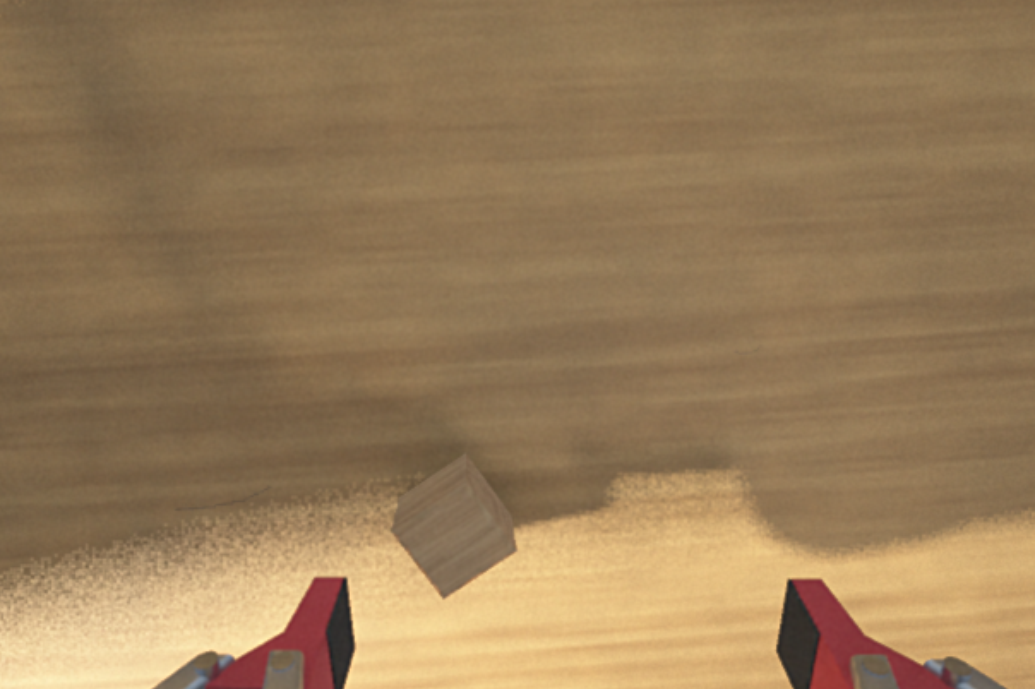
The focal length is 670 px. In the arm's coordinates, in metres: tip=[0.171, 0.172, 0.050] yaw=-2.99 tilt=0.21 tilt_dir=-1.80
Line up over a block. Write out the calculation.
Block: at (454, 527)
Where the gripper would land: (544, 535)
Gap right in the image ≈ -0.026 m
Gap up in the image ≈ 0.015 m
Image right, in the arm's axes = (cos(yaw), sin(yaw)) = (cos(-2.99), sin(-2.99)) = (-0.989, -0.151)
Image up, in the arm's axes = (-sin(yaw), cos(yaw)) = (0.151, -0.989)
Move = gap right × image right + gap up × image up = -0.026 × (-0.989, -0.151) + 0.015 × (0.151, -0.989) = (0.028, -0.011) m
New position = tip + move = (0.171, 0.172) + (0.028, -0.011) = (0.199, 0.161) m
Length of the move = √(0.028² + (-0.011)²) = 0.030 m
Lined up already (within 0.02 m)? 0.030 ≥ 0.02, so no
